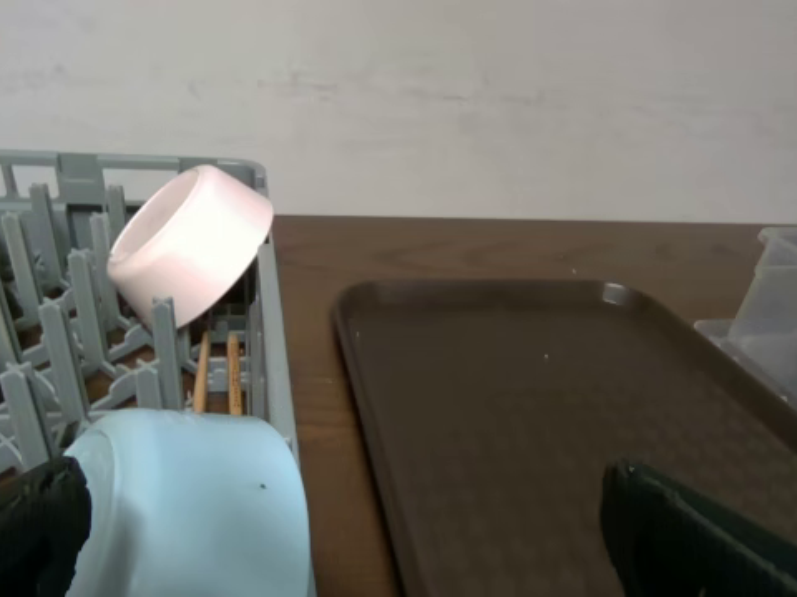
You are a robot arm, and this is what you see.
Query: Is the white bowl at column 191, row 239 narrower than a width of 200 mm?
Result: Yes
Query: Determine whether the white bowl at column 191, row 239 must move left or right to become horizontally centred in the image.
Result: Right
